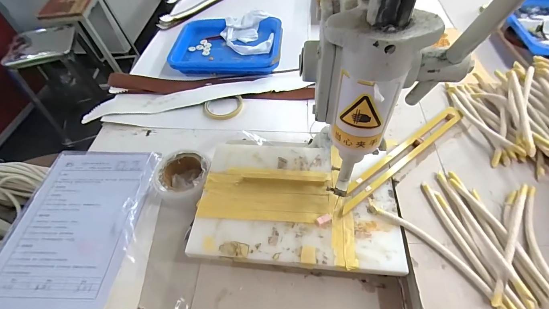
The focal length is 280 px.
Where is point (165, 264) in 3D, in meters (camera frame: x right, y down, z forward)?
(-0.171, 0.173, 0.438)

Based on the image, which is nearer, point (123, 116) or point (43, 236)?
point (43, 236)

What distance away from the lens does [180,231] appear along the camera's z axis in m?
0.468

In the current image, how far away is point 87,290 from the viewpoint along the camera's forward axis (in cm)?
41.8

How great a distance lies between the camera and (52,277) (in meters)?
0.430

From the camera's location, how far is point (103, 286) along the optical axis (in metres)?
0.421

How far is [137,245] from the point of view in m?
0.455

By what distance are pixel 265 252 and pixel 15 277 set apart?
1.297 feet

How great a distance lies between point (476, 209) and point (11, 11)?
211.7 centimetres

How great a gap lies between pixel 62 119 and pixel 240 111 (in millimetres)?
1481

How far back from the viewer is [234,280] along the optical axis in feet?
1.372

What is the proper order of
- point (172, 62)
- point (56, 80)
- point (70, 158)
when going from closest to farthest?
point (70, 158) → point (172, 62) → point (56, 80)

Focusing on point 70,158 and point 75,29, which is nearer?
point 70,158

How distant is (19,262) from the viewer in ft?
1.456

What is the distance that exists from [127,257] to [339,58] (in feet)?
1.413

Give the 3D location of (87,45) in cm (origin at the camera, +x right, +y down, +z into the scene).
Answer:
(-94.0, -54.6, 140.0)

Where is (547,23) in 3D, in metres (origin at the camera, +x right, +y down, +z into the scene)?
(0.668, -0.320, 0.680)

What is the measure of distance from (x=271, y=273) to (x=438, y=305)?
0.721 feet

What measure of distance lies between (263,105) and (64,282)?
1.570ft

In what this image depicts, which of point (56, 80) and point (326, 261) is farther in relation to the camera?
point (56, 80)

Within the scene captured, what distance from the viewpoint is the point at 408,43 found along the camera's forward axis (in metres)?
0.202

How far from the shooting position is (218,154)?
19.15 inches

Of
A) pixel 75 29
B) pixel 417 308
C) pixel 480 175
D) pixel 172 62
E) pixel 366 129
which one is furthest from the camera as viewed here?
pixel 75 29
